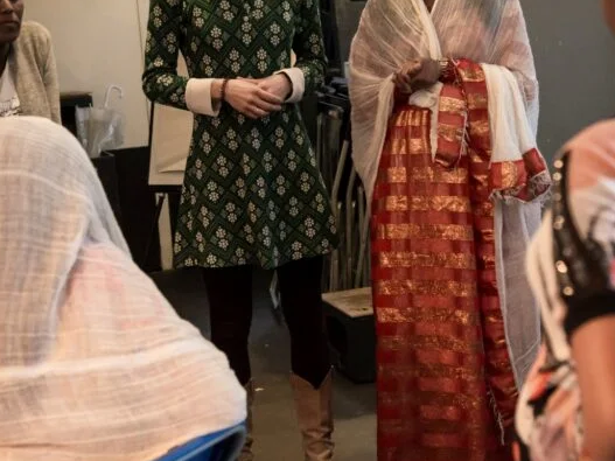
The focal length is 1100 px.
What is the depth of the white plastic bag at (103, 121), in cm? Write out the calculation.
Opposite edges: (109, 86), (111, 150)
Actual span ≈ 28.6 cm
Span in pixels = √((111 − 109)² + (150 − 86)²) = 64 px
Distance from the camera = focal length × actual span ÷ span in pixels = 1100 × 28.6 ÷ 64 = 491.6 cm
